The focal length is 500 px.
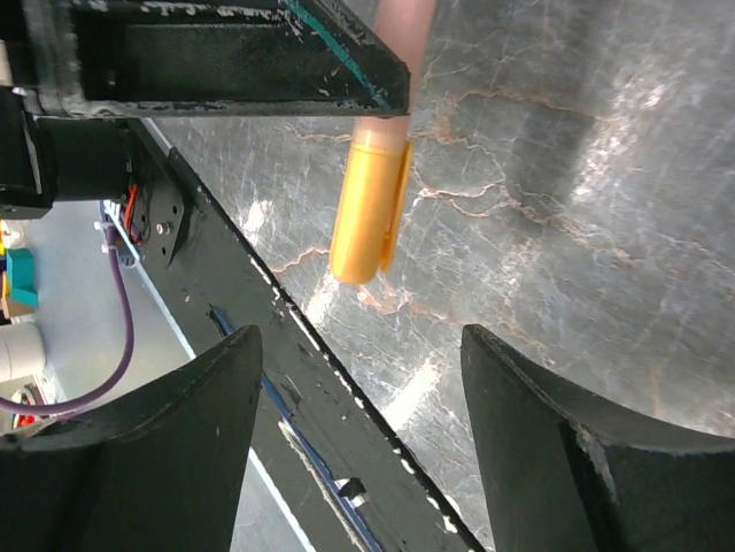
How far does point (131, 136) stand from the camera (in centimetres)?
38.5

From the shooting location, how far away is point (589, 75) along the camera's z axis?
0.167m

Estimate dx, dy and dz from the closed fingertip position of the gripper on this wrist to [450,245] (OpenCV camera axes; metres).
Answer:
(0.038, -0.030, 0.066)

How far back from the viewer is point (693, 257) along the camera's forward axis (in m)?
0.154

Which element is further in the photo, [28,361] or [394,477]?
[28,361]

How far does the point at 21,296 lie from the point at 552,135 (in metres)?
0.755

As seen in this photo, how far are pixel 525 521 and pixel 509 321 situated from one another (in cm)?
11.7

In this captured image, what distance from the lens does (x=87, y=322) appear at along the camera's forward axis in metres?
0.560

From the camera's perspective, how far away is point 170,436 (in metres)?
0.080

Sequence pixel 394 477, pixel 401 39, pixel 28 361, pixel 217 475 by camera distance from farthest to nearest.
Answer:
pixel 28 361 > pixel 394 477 > pixel 401 39 > pixel 217 475

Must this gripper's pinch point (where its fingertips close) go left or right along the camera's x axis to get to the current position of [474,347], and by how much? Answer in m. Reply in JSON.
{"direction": "right", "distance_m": 0.030}

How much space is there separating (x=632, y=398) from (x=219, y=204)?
0.901ft

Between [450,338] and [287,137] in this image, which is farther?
[287,137]

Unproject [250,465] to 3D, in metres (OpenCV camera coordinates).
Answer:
(-0.084, 0.137, 0.357)

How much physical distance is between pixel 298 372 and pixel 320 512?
8.8cm

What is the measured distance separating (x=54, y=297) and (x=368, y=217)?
636 millimetres

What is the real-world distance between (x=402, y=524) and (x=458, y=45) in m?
0.233

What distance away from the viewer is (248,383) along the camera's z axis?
132 millimetres

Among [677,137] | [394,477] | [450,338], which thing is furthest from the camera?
[394,477]

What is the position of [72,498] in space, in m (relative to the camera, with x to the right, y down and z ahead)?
(-0.033, 0.025, 0.054)

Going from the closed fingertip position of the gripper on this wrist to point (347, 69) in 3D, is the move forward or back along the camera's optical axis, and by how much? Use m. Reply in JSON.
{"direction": "back", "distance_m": 0.023}

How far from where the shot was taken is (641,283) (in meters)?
0.166

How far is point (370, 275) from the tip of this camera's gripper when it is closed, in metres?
0.018

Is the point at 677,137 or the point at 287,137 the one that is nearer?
the point at 677,137

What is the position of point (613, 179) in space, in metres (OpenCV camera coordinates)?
(0.083, -0.032, 0.167)

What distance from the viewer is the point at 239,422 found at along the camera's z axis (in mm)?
121

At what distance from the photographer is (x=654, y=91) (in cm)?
15.5
